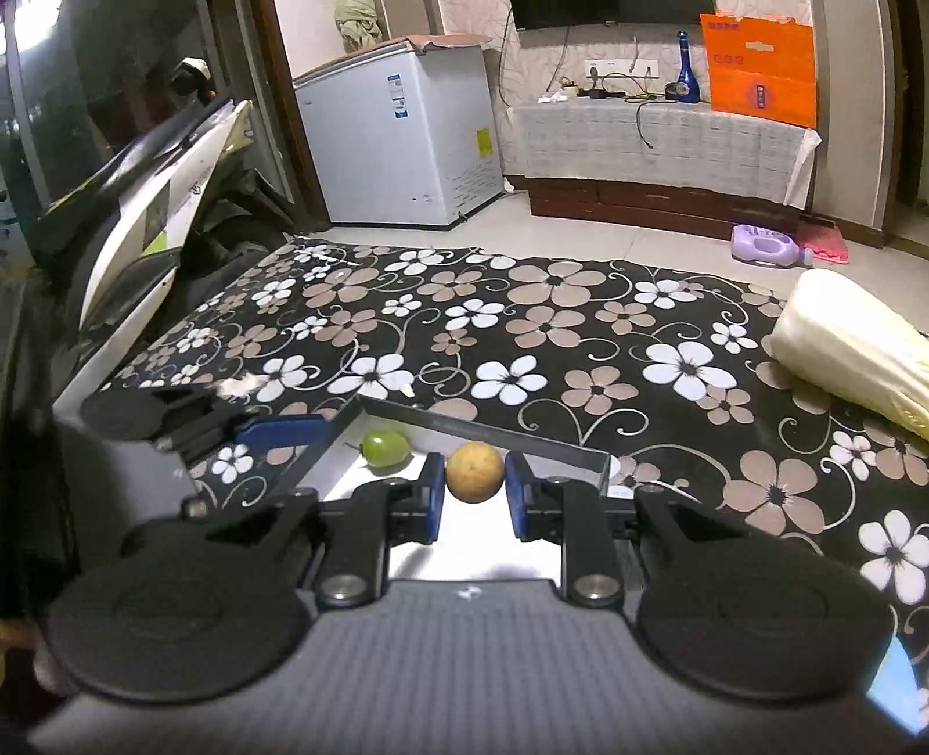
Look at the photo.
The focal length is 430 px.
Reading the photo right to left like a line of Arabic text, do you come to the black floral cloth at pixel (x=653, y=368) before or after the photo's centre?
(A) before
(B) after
(A)
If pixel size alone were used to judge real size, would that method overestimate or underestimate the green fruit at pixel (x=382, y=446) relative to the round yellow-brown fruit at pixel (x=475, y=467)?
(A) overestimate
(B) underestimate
(B)
